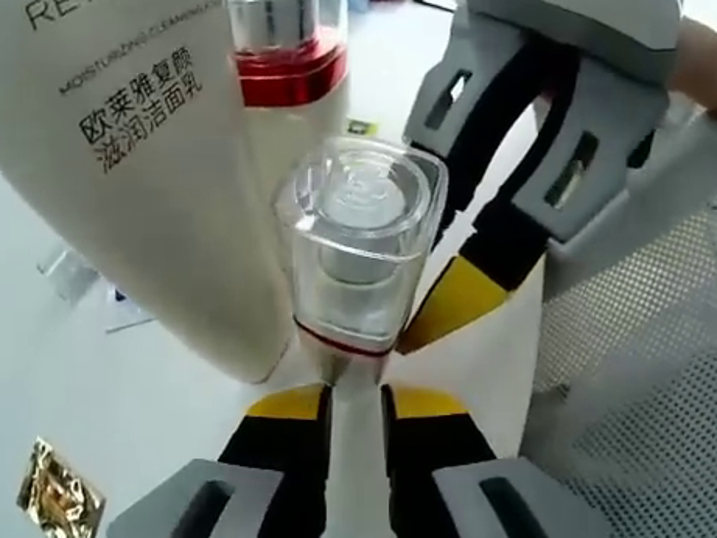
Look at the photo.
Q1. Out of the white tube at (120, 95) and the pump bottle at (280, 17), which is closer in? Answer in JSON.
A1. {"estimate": "white tube"}

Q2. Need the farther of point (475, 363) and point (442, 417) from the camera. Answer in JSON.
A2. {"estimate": "point (475, 363)"}

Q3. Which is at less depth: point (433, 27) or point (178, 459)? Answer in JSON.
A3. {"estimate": "point (178, 459)"}

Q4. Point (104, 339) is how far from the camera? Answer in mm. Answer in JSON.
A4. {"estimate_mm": 152}

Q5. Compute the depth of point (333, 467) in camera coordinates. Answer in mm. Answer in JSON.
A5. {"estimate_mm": 131}

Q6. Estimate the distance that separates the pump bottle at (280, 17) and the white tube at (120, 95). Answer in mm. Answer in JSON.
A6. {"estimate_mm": 50}

